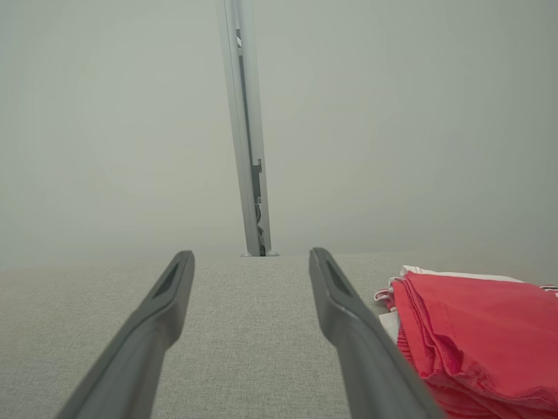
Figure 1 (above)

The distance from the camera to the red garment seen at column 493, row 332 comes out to 0.243 m.
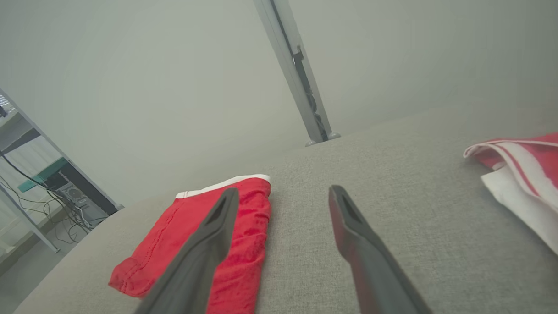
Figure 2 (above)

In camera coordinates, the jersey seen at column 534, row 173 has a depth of 0.171 m.
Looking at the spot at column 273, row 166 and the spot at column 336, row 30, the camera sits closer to the spot at column 273, row 166.
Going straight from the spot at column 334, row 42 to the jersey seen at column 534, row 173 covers 0.511 m.
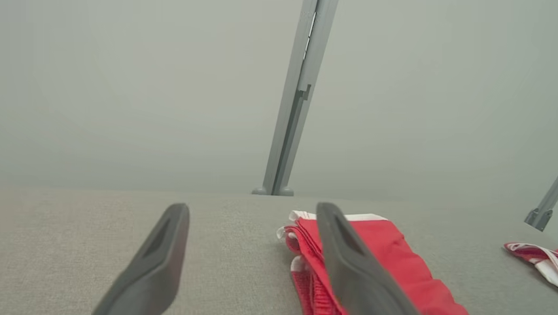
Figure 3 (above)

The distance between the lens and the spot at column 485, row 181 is 1.039 m.
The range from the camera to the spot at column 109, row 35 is 0.578 m.
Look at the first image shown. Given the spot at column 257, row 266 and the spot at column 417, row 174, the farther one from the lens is the spot at column 417, row 174.
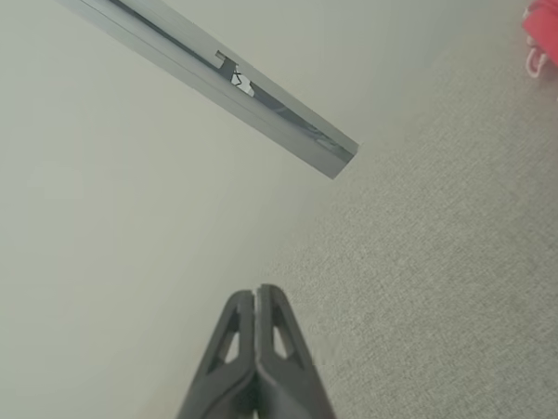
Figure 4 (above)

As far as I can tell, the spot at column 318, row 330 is 0.325 m from the camera.
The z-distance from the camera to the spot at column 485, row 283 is 0.232 m.
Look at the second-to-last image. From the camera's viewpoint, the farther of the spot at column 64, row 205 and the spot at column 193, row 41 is the spot at column 193, row 41.
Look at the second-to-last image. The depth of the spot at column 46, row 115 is 0.581 m.
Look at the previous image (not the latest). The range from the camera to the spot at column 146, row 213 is 0.368 m.
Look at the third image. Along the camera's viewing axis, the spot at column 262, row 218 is 0.415 m out.
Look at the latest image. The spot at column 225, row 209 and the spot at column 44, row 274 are 0.371 m apart.
